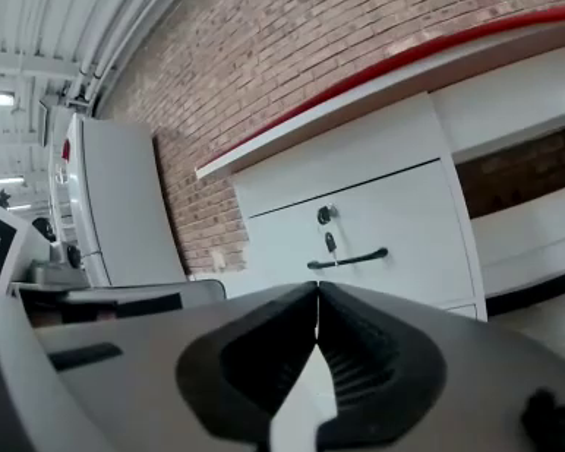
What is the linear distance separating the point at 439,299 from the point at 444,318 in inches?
9.21

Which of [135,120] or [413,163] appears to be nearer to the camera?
[413,163]

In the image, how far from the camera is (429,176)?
20.8cm

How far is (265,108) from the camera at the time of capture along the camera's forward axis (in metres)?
0.954

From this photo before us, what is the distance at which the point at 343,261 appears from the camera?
280mm

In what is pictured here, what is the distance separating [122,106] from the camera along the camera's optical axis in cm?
191.7

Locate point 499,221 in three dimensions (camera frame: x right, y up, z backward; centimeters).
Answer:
(59.5, -2.2, -44.8)

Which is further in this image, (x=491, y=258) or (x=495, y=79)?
(x=491, y=258)

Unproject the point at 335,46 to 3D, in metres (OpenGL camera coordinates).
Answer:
(0.200, 0.726, -0.689)

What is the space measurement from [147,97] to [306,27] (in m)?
1.539

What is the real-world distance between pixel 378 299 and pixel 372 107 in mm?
206

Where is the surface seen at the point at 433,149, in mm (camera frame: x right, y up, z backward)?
(166, 78, -197)

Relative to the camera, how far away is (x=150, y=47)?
1459 millimetres

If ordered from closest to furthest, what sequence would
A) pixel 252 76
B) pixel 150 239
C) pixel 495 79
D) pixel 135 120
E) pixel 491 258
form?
pixel 495 79 → pixel 491 258 → pixel 252 76 → pixel 150 239 → pixel 135 120

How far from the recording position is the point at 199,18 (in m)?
1.066

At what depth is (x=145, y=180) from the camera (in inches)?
56.99

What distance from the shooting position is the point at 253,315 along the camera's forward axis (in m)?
0.084

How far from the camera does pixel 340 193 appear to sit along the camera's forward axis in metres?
0.273

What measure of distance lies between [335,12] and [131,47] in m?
2.164

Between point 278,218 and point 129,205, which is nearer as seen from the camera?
point 278,218

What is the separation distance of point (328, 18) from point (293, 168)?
0.885m

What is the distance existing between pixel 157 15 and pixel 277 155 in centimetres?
225.9

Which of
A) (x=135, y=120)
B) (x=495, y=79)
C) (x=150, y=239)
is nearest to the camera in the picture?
(x=495, y=79)
